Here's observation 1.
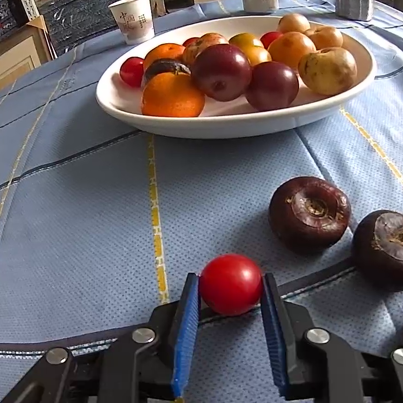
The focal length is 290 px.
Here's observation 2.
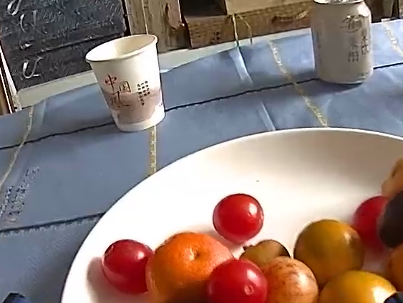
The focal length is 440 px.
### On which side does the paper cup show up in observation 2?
Left

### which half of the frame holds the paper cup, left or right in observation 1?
Left

